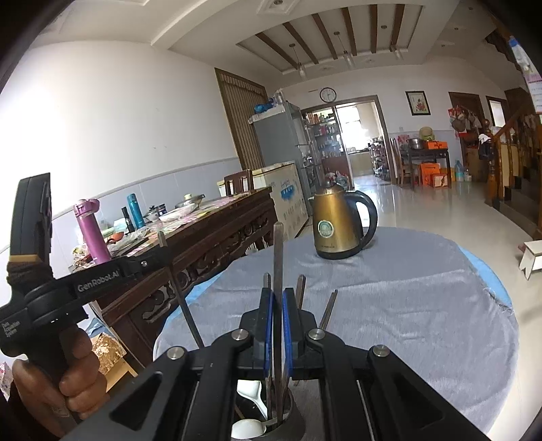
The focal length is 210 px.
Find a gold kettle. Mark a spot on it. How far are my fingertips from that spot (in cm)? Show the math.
Where the fingertips would meet: pixel (276, 296), depth ≈ 12.9 cm
Gold kettle: pixel (337, 228), depth ≈ 58.7 cm
Forward = object depth − fingertip depth = 58.7 − 12.9 = 45.8 cm
Right of the fingertips ≈ 18.3 cm
Down from the fingertips ≈ -6.6 cm
Total distance = √(forward² + right² + down²) = √(45.8² + 18.3² + (-6.6)²) = 49.8 cm
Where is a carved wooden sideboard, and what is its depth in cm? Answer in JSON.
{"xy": [207, 244], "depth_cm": 72.6}
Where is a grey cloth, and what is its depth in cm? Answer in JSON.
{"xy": [411, 293], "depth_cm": 38.0}
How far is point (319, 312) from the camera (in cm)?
42.6
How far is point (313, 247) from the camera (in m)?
0.73
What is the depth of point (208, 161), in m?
2.17
